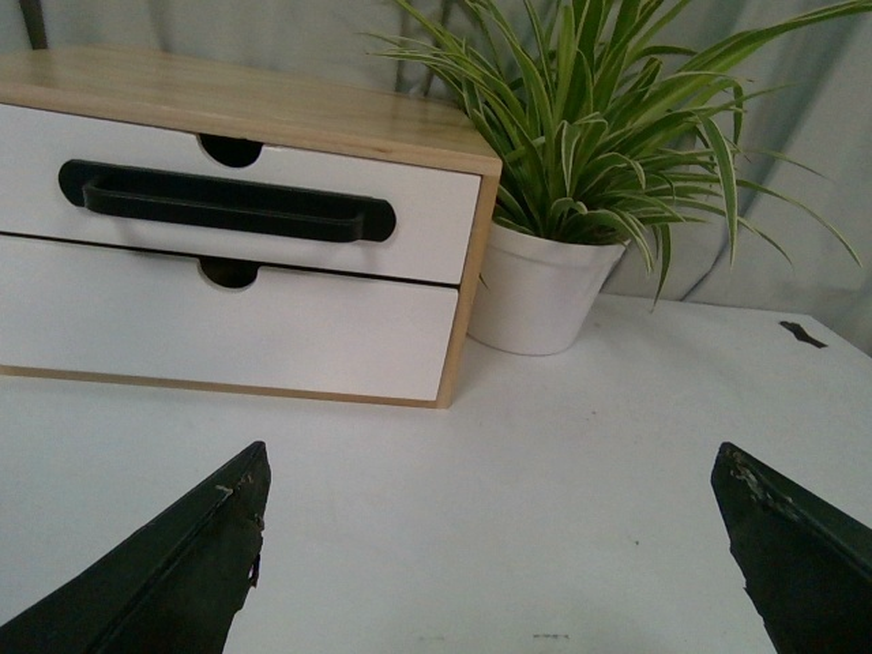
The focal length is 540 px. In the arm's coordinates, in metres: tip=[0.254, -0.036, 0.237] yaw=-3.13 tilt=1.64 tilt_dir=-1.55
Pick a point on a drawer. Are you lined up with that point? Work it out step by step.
Drawer: pixel (424, 205)
Going straight down, the gripper lands: below the picture
Error right in the picture: about -0.013 m
Error up in the picture: about 0.283 m
Picture right, in the arm's axes = (cos(yaw), sin(yaw)) = (cos(-3.13), sin(-3.13)) = (-1.000, -0.012)
Picture up, in the arm's axes = (-sin(yaw), cos(yaw)) = (0.012, -1.000)
Move = error right * picture right + error up * picture up = -0.013 * (-1.000, -0.012) + 0.283 * (0.012, -1.000) = (0.016, -0.283) m
Goal = tip + move = (0.254, -0.036) + (0.016, -0.283) = (0.270, -0.319) m
Length of the move = sqrt(0.016^2 + (-0.283)^2) = 0.283 m
Lined up (within 0.02 m)? 0.283 >= 0.02, so no
